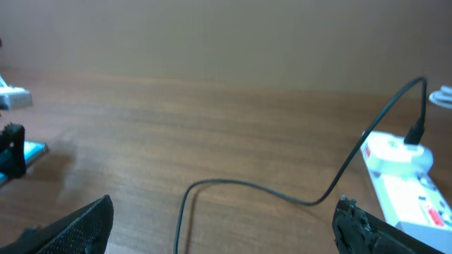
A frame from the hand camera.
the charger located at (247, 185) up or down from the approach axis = down
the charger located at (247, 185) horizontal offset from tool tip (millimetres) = right: 31
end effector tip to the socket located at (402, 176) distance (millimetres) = 292
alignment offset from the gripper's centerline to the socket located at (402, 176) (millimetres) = right: 221, then down: 103
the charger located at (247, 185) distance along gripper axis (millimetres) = 179
